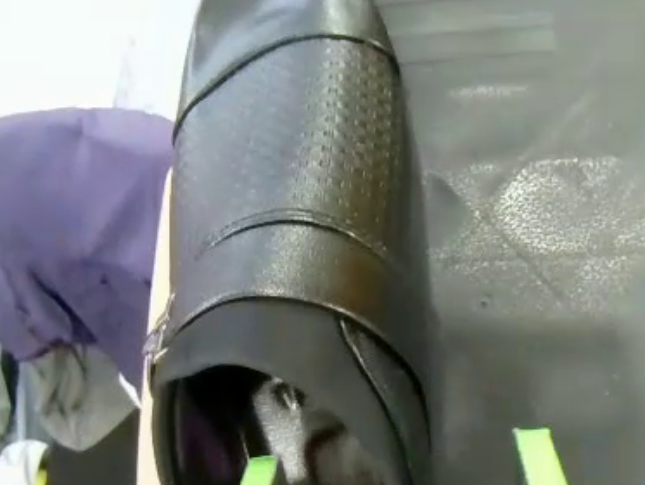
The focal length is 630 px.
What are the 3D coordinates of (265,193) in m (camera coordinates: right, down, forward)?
(-0.015, -0.013, 0.165)

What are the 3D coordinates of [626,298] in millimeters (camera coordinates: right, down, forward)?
(103, 18, 196)

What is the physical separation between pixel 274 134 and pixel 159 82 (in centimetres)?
159.7

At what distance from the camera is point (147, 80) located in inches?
65.91

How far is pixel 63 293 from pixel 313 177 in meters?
0.716

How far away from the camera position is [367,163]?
0.170 meters

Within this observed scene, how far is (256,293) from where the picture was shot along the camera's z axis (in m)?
0.141

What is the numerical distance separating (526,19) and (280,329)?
151 mm

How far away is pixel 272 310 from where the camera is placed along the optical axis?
138 millimetres

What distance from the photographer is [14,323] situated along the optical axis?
811 mm

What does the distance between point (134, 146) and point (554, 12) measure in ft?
1.599

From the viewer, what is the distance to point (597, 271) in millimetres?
200

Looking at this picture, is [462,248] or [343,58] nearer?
[343,58]

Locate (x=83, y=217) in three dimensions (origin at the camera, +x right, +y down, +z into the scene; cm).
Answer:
(-27.1, -3.1, 68.1)

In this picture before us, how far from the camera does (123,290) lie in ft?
2.509

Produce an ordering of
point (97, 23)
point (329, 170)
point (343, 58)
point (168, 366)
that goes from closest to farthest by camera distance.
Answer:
point (168, 366)
point (329, 170)
point (343, 58)
point (97, 23)

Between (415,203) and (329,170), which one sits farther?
(415,203)

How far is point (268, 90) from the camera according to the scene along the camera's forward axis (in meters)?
0.185

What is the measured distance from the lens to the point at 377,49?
0.194 m

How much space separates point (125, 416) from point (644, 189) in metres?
0.879

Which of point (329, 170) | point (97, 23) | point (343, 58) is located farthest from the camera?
point (97, 23)

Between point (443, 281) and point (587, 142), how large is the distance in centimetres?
7.1

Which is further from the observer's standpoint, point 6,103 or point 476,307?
point 6,103
